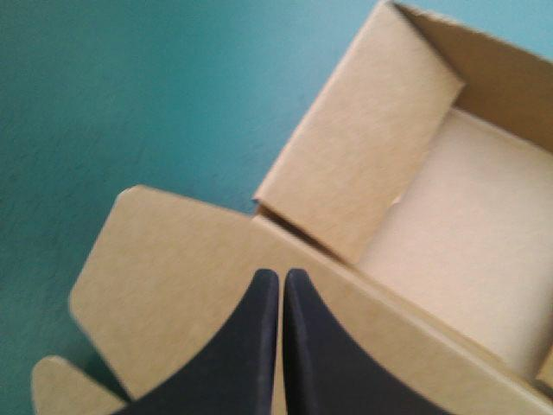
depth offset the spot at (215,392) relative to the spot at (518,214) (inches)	-12
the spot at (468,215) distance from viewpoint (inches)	14
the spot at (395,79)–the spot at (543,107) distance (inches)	5
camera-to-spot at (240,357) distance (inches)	3
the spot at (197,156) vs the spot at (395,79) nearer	spot at (395,79)
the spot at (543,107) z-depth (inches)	13
